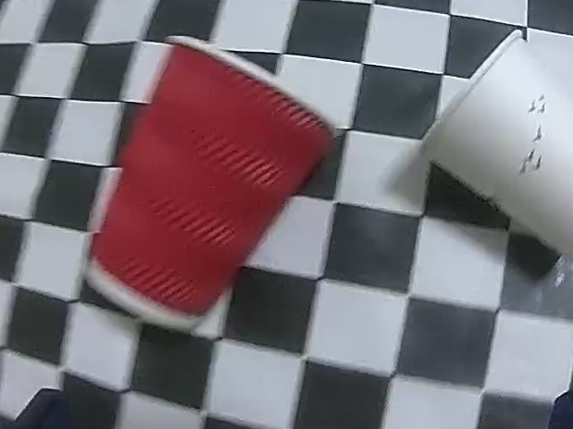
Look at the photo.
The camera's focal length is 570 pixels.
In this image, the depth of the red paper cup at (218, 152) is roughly 230 mm.
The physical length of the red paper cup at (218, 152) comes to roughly 118 mm.
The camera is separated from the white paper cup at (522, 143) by 228 mm.
